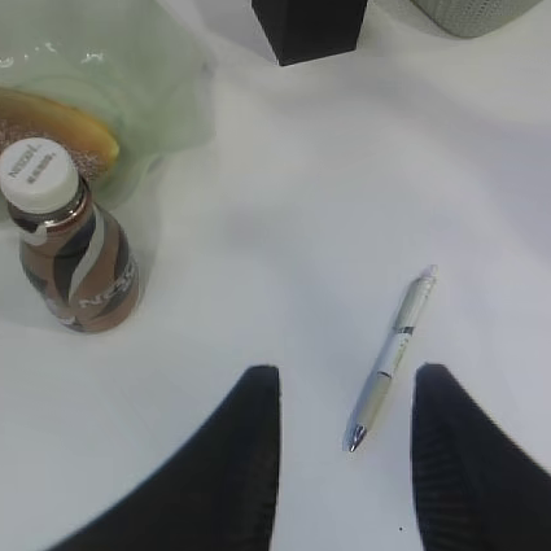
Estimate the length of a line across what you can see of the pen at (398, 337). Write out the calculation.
Physical size: about 14.8 cm
Edge pixels: (350, 448), (430, 266)
Size in the image = sqrt((430 - 350)^2 + (448 - 266)^2) = 199 px
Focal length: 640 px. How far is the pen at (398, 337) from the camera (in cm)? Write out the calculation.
Depth = focal length * physical size / size in the image = 640 * 14.8 / 199 = 47.6 cm
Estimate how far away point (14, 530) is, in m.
0.369
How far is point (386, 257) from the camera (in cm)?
48.2
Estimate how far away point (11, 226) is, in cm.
44.5
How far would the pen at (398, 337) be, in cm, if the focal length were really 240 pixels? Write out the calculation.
Depth = focal length * physical size / size in the image = 240 * 14.8 / 199 = 17.8 cm
